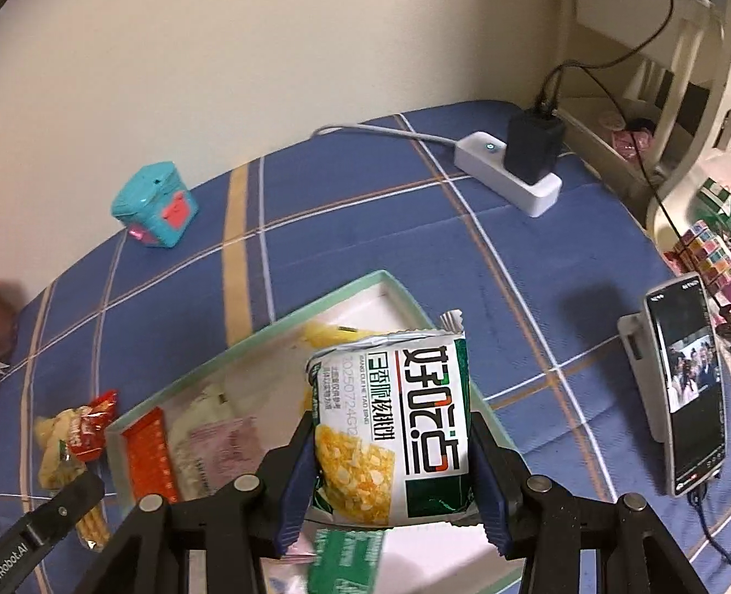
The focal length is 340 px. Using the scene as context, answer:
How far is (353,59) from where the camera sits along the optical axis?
35.2cm

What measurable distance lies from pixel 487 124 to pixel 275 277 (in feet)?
1.119

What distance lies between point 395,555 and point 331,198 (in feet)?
1.071

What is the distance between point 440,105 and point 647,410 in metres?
0.461

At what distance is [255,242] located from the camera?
0.329 meters

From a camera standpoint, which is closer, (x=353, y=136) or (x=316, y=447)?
(x=316, y=447)

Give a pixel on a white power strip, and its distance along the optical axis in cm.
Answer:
(509,175), 29.5 cm

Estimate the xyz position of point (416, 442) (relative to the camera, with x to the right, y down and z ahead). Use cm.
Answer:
(1.5, 4.2, 9.1)

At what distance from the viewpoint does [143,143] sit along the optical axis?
346mm

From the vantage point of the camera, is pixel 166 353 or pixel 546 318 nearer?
pixel 546 318

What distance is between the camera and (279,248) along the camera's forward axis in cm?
31.9

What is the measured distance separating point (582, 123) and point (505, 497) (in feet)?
1.877

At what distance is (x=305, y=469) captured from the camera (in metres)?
0.086

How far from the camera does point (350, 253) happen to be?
0.992 feet

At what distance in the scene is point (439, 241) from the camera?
11.65 inches

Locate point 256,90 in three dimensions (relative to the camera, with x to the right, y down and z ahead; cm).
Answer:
(-14.0, -26.3, 35.2)

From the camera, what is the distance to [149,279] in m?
0.341

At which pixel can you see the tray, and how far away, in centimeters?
(372, 280), 25.5 centimeters

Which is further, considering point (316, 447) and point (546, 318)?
point (546, 318)

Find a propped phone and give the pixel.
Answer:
(687, 394)
